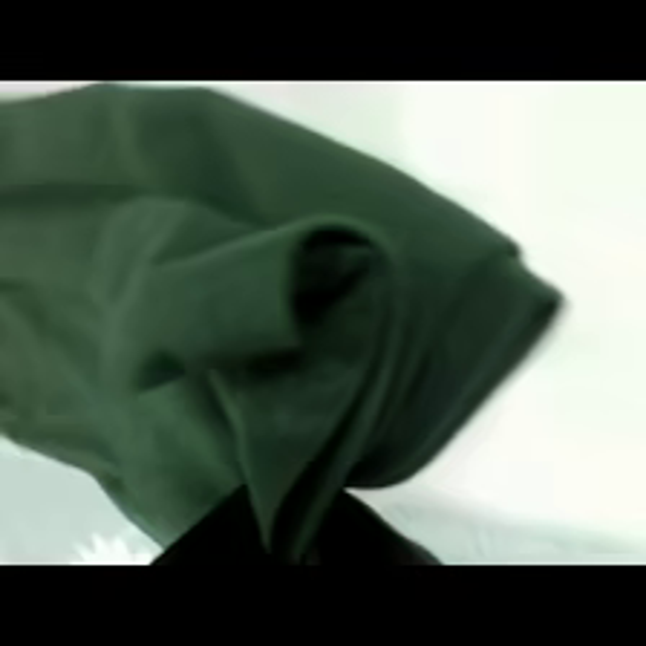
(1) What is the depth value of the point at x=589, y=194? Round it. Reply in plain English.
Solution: Along the camera's viewing axis, the point at x=589, y=194 is 7 inches out.
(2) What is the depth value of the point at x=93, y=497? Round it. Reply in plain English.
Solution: Along the camera's viewing axis, the point at x=93, y=497 is 16 inches out.
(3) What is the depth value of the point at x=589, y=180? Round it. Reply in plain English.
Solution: Along the camera's viewing axis, the point at x=589, y=180 is 7 inches out.
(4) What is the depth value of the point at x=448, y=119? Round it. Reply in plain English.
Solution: Along the camera's viewing axis, the point at x=448, y=119 is 8 inches out.
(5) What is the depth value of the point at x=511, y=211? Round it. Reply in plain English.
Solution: Along the camera's viewing axis, the point at x=511, y=211 is 8 inches out.
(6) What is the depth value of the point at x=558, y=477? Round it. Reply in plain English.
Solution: Along the camera's viewing axis, the point at x=558, y=477 is 9 inches out.
